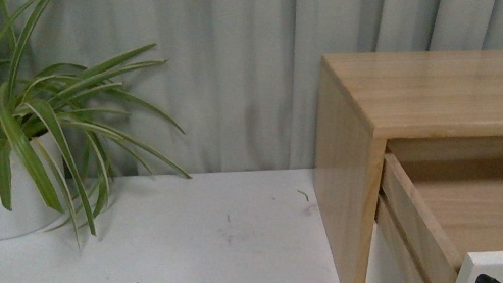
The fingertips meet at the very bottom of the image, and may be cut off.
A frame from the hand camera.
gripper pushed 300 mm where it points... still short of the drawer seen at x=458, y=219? no
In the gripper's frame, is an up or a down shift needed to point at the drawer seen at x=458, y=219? down
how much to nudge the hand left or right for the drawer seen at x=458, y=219 right by 0.167 m
